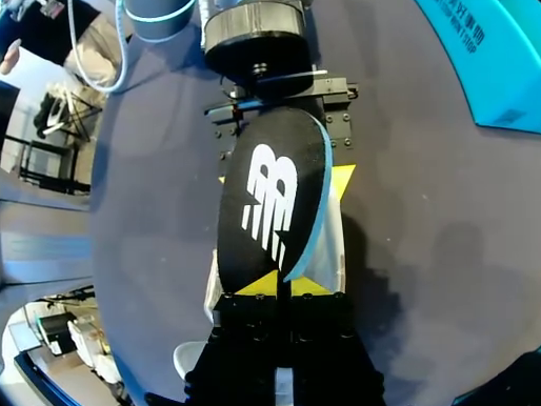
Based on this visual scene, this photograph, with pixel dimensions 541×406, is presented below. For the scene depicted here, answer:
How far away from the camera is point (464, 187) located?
17.9 centimetres

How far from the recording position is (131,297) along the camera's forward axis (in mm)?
284

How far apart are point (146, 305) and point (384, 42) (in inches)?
20.17

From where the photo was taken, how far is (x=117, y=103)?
33.6cm

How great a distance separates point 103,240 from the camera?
0.31 m

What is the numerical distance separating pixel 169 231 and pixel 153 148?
0.414 feet

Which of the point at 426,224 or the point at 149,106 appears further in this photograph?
the point at 149,106

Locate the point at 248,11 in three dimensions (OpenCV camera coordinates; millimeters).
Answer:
(-14, -104, 87)

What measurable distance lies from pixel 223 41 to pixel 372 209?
0.645 feet

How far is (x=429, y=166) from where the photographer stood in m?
0.19

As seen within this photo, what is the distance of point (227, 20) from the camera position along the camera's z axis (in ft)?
0.30

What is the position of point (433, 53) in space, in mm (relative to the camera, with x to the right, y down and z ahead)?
(226, -209, 194)

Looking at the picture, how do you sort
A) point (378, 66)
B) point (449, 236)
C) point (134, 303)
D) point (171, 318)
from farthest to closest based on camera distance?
point (134, 303) > point (171, 318) > point (378, 66) > point (449, 236)

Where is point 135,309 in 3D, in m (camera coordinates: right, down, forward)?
(-0.221, 0.175, 0.280)

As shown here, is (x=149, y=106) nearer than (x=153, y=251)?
No

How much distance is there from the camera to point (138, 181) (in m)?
0.29

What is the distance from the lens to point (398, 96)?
0.681 ft

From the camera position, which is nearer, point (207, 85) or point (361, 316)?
point (361, 316)

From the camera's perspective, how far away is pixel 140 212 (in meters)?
0.29

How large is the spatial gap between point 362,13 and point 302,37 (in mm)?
261

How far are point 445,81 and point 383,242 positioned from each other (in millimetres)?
229

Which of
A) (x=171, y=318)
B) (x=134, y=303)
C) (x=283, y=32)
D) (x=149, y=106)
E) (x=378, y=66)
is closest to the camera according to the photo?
(x=283, y=32)

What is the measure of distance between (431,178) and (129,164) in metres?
0.42
